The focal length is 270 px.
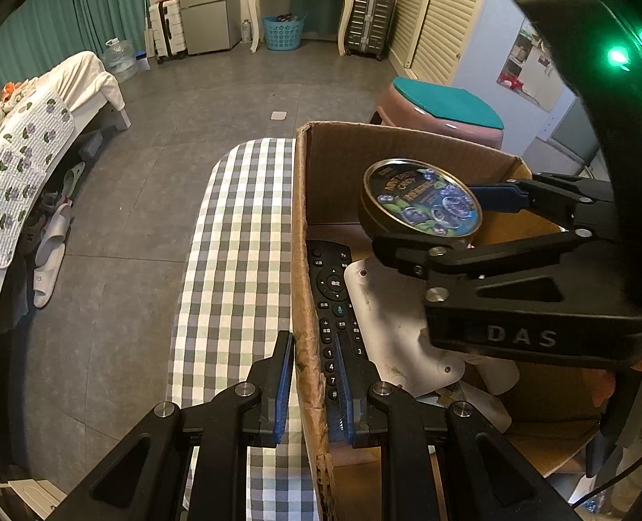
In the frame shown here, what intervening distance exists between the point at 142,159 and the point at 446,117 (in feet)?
4.005

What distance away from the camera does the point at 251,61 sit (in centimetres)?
152.3

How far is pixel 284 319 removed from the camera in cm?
20.5

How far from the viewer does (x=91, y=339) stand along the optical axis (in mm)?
606

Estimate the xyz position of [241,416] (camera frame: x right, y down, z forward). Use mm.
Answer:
(-23, 45, 65)

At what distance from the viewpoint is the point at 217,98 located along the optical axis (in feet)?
4.028

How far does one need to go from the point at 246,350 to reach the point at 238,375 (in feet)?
0.069

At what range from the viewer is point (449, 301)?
0.260ft

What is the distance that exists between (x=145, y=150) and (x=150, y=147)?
30mm

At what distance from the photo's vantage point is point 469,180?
19.3cm

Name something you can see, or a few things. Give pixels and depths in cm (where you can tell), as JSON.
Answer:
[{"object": "black remote", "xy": [334, 296], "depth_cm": 18.9}, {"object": "cardboard box", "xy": [299, 252], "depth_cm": 10.9}, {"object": "checked table", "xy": [237, 252], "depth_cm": 22.7}, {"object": "blue basket", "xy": [282, 32]}]

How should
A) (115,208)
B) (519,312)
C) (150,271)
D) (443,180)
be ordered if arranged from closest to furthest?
(519,312)
(443,180)
(150,271)
(115,208)

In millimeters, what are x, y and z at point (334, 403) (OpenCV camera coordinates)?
(9, 91, 153)

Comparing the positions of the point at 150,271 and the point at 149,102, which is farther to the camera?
the point at 149,102

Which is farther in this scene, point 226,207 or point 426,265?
point 226,207

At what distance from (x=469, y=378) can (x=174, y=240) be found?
2.920 ft

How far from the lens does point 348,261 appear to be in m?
0.211

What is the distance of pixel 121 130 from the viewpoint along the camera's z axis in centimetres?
109.0
